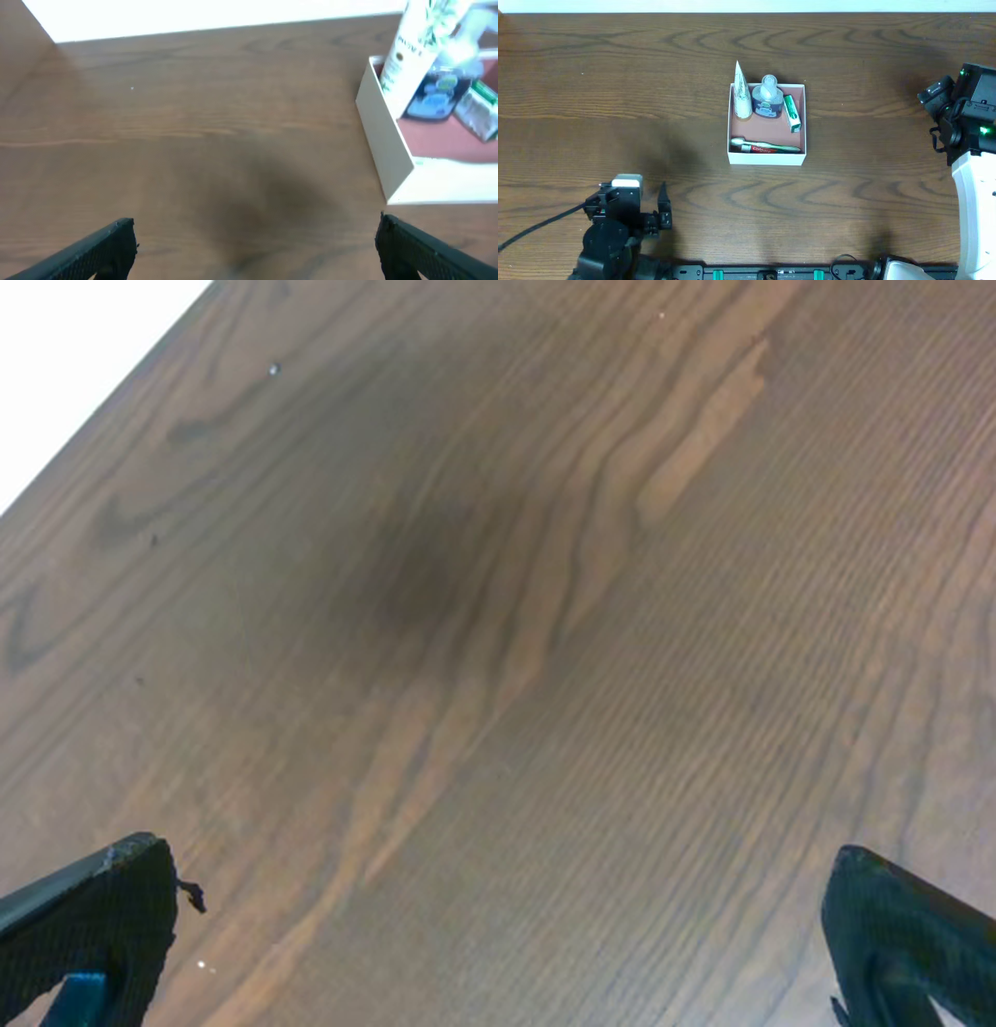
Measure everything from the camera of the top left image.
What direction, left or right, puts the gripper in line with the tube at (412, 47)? right
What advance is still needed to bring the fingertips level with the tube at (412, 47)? 24.0 centimetres
